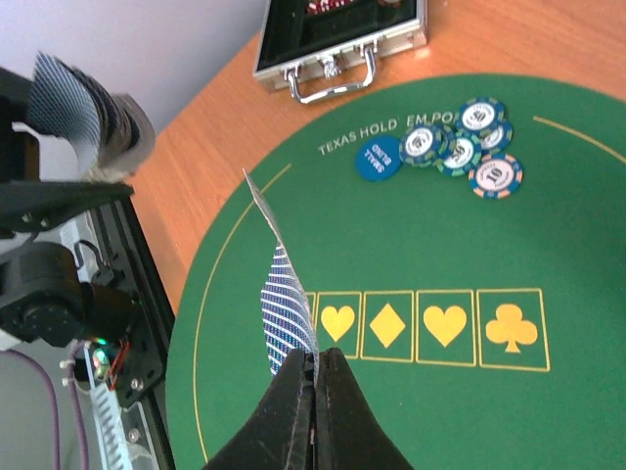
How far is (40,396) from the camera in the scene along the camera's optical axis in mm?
490

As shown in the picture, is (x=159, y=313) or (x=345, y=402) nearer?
(x=345, y=402)

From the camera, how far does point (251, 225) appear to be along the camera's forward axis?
16.61 inches

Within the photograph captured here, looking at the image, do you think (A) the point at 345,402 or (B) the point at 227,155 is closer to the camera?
(A) the point at 345,402

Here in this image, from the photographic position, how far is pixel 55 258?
1.204ft

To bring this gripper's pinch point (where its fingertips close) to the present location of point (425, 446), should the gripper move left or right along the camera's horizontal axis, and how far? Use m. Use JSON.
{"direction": "right", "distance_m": 0.079}

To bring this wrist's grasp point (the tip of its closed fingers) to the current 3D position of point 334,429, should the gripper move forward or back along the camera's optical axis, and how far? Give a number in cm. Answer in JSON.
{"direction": "back", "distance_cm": 3.7}

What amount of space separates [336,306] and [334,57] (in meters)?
0.271

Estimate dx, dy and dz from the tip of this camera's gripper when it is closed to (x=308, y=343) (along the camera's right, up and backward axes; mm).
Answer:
(-3, 4, -4)

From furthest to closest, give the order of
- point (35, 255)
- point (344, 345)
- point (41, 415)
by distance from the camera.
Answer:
point (41, 415) → point (35, 255) → point (344, 345)

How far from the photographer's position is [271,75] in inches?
18.15

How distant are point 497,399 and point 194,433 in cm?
27.0

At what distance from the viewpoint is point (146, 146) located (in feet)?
0.728

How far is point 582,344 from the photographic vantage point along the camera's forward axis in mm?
247

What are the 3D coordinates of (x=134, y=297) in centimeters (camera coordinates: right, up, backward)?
(-21.1, -7.6, -45.2)

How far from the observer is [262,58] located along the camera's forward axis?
0.477 metres

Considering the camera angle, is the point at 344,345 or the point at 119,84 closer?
the point at 344,345

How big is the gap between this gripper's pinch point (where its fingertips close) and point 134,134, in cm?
18.2

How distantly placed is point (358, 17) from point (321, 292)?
0.329 meters

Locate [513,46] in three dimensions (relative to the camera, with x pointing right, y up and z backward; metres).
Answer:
(0.185, 0.172, -0.350)

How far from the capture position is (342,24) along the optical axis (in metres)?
0.461

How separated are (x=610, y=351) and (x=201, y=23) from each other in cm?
62.2

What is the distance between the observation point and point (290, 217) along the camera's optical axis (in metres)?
0.400

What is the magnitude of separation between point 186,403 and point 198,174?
277 mm

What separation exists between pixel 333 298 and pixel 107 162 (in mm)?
212

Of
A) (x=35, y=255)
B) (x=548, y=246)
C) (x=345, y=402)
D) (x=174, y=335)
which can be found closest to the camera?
(x=345, y=402)

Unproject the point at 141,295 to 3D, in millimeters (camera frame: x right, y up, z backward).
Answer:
(-203, -74, -453)
